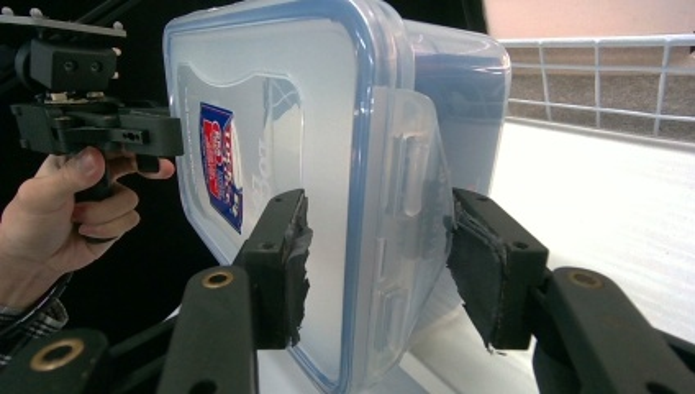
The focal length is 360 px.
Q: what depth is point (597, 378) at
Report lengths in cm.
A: ~4.8 centimetres.
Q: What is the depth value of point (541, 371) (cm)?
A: ~6.9 centimetres.
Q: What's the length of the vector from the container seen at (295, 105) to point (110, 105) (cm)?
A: ~22.2 centimetres.
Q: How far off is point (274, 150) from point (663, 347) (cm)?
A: ~12.4 centimetres.
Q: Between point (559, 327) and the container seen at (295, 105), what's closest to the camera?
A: Point (559, 327).
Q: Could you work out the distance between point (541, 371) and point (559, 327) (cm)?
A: ~1.4 centimetres.
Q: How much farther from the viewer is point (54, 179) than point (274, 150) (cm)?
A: ~9.6 centimetres.
